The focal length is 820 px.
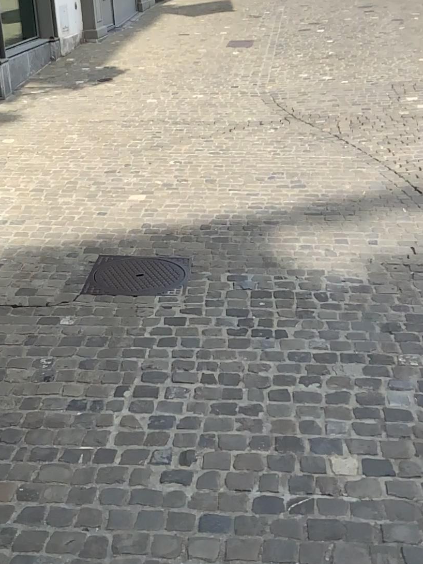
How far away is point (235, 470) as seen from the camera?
2.71 metres

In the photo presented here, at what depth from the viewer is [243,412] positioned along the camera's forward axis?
3.03 meters

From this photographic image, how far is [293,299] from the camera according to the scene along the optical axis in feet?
12.9

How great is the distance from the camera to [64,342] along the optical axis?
3.53m

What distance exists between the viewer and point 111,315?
12.4 ft

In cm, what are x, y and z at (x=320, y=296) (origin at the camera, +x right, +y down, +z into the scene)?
(52, 7, 397)

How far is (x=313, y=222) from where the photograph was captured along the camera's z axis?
491cm

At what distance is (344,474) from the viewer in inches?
105

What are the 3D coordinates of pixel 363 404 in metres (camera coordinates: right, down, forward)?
(0.55, 0.44, 3.06)

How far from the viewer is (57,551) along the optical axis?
2.36 m

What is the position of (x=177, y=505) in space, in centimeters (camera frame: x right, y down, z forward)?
(-10, 67, 255)

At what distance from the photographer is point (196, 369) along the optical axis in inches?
131
